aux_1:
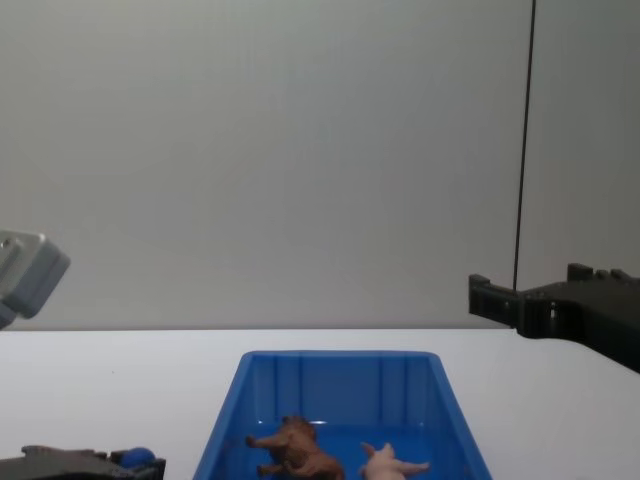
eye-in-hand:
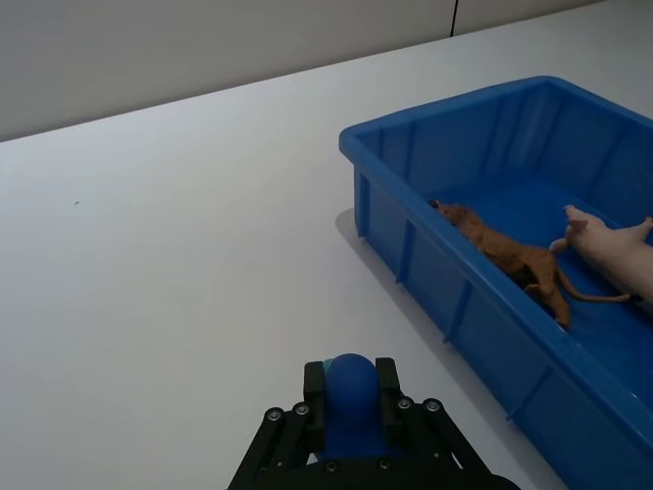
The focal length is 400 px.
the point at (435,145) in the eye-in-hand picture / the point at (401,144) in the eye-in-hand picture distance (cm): 3
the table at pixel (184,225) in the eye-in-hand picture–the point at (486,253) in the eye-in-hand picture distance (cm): 19
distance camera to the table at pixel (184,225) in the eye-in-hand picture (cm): 27
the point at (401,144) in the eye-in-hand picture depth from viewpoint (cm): 24
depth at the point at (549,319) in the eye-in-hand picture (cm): 14
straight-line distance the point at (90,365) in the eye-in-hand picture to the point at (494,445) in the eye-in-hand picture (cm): 20
